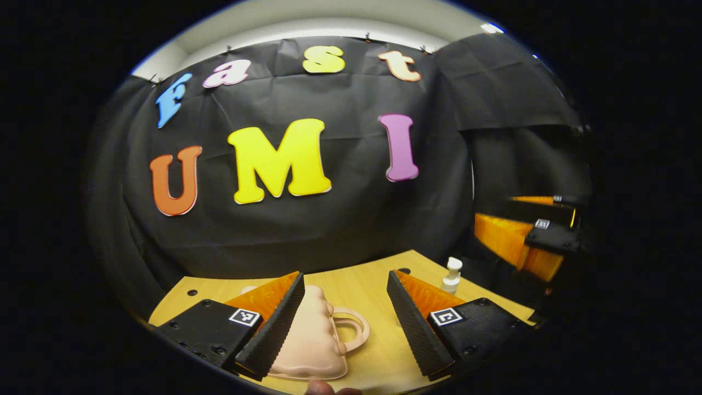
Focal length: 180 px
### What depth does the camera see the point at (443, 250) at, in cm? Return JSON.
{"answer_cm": 72.5}

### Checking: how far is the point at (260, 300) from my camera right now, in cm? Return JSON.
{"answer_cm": 7.8}

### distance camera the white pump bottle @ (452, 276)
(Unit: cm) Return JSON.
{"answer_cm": 29.1}

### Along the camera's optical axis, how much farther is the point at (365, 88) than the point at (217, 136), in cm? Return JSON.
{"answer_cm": 11.6}

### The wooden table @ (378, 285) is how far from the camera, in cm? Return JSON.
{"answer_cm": 46.7}

